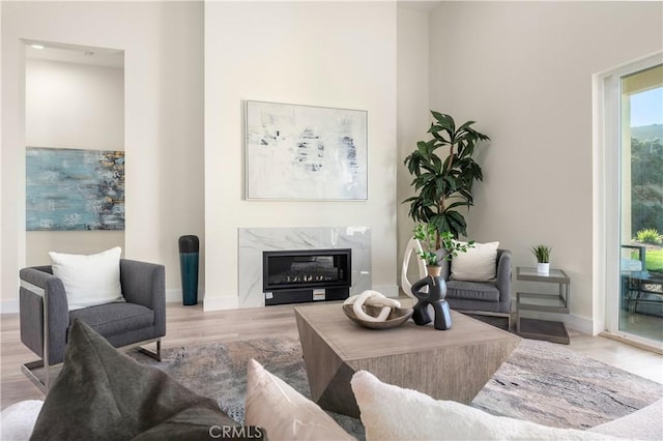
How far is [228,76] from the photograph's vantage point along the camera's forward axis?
4363 mm

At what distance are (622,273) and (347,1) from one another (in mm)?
4334

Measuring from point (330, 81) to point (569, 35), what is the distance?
2.59 metres

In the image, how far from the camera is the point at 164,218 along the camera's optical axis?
4598 mm

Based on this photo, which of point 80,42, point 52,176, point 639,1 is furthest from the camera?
point 52,176

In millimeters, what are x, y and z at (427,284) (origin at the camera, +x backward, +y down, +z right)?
(-2072, 352, 530)

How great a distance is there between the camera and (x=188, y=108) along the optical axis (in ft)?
15.3

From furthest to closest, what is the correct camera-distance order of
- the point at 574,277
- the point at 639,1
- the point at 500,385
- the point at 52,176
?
the point at 52,176 → the point at 574,277 → the point at 639,1 → the point at 500,385

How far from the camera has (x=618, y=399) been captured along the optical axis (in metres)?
2.20

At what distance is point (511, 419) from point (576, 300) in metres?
3.73

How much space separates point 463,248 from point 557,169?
7.43 feet

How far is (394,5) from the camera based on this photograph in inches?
198

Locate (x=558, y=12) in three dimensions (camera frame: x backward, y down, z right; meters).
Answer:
(-3.70, -2.05, 2.24)

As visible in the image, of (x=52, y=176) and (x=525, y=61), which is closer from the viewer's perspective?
(x=525, y=61)

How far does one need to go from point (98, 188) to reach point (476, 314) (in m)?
5.40

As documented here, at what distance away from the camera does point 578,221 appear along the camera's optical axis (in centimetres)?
351

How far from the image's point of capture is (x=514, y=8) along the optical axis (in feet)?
13.9

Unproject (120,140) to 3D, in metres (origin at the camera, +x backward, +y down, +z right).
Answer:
(-5.79, -1.24, -3.25)

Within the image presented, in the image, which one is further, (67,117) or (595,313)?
(67,117)

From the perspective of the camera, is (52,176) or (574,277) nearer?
(574,277)

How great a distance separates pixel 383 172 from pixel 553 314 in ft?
8.33

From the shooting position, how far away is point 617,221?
3316 millimetres

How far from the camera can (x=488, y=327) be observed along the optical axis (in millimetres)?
2066
